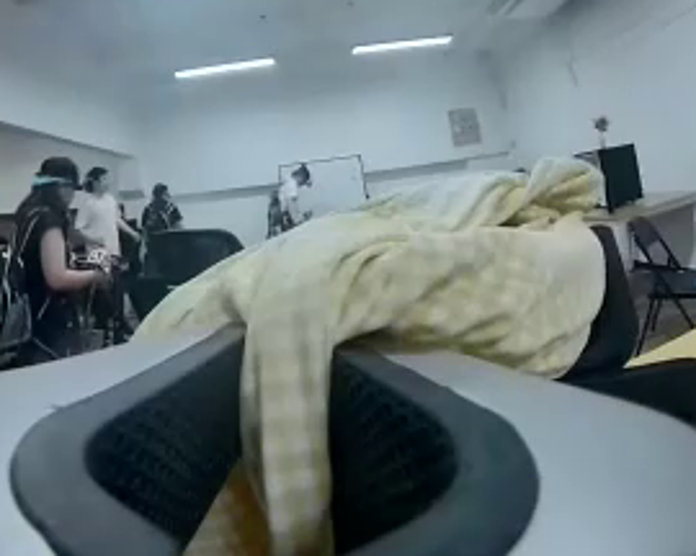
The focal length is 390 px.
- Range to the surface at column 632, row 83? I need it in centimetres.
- 310.5 centimetres
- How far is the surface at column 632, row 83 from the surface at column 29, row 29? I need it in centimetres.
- 626.3 centimetres
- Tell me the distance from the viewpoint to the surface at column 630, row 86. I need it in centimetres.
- 314.8 centimetres
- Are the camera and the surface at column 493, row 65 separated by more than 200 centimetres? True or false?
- True
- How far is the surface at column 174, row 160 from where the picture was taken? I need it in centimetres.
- 495.0 centimetres
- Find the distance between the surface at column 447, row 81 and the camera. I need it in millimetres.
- 5263 millimetres
